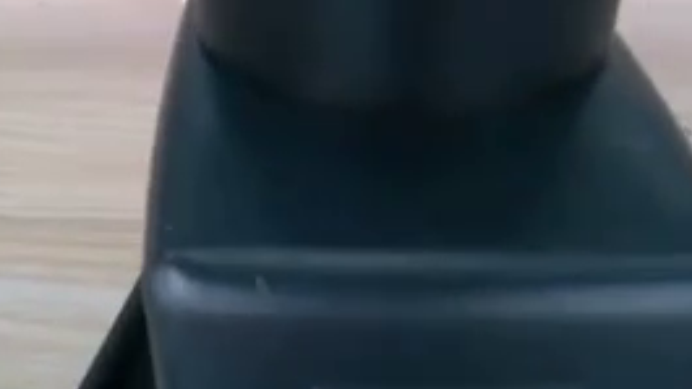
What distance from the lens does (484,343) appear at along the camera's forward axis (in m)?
0.053

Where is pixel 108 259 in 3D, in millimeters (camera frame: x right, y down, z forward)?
(-61, 17, 214)

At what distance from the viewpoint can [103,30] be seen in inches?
13.04

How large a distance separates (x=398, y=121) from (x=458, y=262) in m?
0.014

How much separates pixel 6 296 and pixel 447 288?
0.590ft

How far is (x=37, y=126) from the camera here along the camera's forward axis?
27.3 centimetres

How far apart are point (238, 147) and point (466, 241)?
0.056ft

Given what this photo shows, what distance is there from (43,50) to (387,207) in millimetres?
295

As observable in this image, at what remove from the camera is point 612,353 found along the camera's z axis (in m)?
0.054

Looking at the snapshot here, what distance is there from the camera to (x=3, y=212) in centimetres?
23.6

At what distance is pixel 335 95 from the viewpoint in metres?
0.063

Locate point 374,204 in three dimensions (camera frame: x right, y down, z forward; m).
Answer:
(0.002, 0.001, 0.055)

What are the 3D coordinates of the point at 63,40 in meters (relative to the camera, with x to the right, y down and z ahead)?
(-0.108, -0.058, 0.325)

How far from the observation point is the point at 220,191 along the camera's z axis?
0.056m

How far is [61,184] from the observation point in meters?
0.244

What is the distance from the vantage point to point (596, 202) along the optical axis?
0.186 feet

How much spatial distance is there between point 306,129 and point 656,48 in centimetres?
24.3
